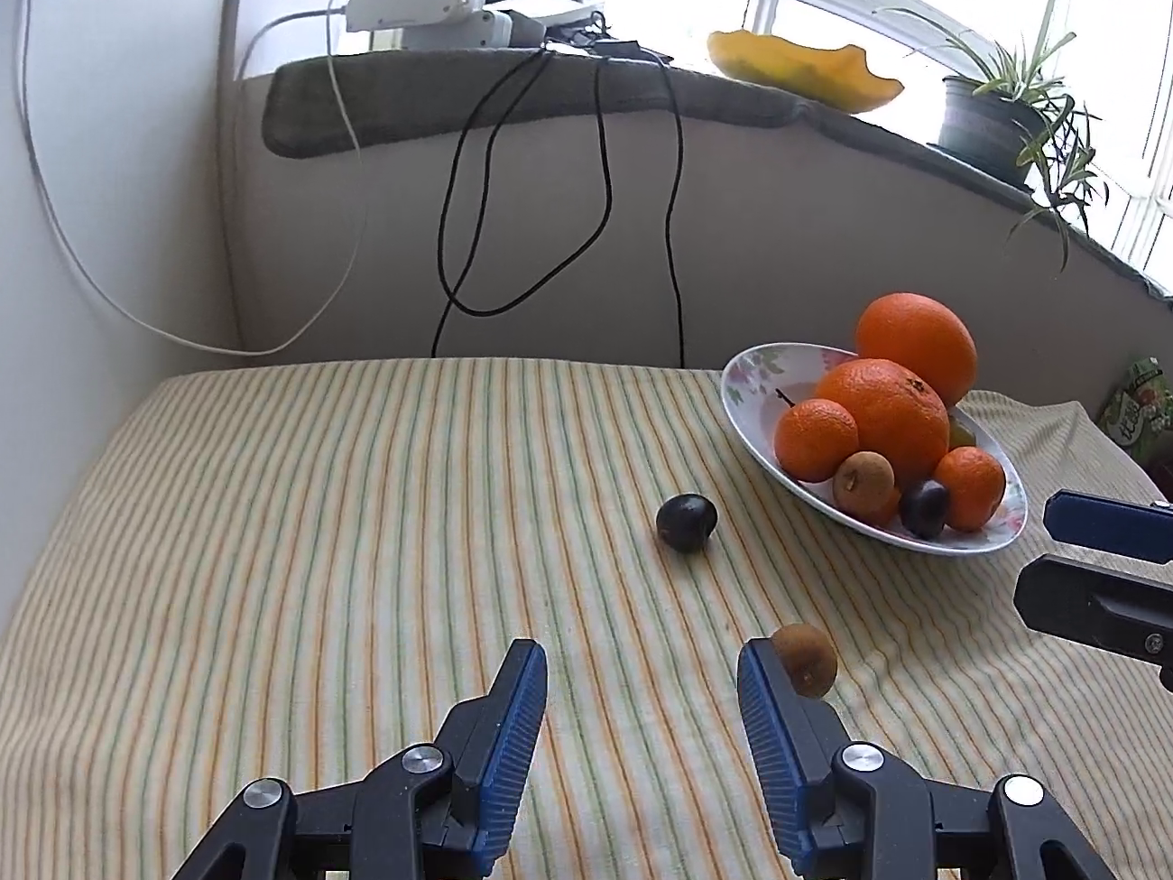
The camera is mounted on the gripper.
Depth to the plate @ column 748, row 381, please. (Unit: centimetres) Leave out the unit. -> 28.8
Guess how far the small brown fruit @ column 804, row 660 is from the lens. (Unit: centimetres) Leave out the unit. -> 17.1
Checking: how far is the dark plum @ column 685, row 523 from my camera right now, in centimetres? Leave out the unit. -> 21.7
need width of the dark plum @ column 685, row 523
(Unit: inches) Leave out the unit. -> 0.9
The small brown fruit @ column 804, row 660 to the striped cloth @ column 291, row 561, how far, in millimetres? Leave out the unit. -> 191
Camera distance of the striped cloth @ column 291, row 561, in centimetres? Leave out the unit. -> 18.4
